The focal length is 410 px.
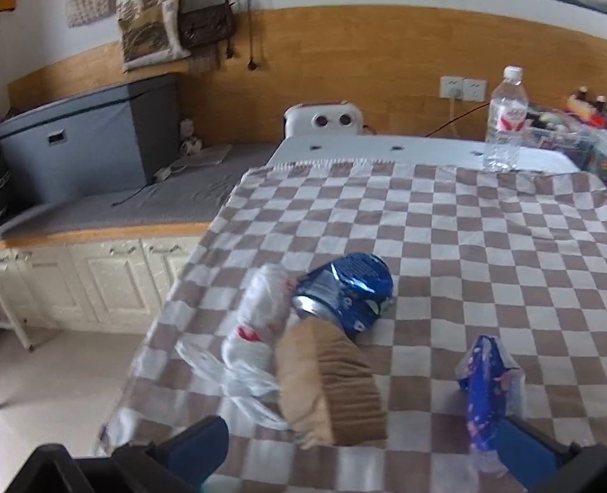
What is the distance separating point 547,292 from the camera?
0.43m

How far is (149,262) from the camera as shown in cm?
127.7

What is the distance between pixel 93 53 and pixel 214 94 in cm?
61.4

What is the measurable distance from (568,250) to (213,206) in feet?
3.03

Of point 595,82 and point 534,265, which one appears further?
point 595,82

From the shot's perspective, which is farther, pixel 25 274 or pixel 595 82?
pixel 25 274

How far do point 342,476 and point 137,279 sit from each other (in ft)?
3.98

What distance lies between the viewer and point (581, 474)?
2.33 inches

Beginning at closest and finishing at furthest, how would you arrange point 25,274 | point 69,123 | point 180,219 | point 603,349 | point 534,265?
point 603,349 → point 534,265 → point 180,219 → point 69,123 → point 25,274

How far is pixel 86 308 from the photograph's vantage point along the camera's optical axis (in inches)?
57.62

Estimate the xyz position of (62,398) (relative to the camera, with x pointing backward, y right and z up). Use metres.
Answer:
(-1.260, -0.903, -0.498)

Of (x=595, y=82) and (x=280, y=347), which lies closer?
(x=280, y=347)

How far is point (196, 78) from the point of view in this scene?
58.46 inches

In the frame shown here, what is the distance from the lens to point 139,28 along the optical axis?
130.0cm

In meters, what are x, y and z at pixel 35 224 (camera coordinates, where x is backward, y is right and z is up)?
(-1.305, -0.996, 0.124)

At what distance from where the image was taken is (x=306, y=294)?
1.253 feet

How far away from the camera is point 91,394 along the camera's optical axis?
127.0 centimetres

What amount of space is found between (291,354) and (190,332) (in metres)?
0.15

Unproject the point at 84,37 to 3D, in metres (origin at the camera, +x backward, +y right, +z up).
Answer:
(-1.431, -0.954, 0.921)

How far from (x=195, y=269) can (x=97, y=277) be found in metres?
1.03

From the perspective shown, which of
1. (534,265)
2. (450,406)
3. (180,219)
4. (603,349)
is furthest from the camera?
(180,219)

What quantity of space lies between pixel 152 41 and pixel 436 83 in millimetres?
1032

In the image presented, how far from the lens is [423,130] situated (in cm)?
146.0
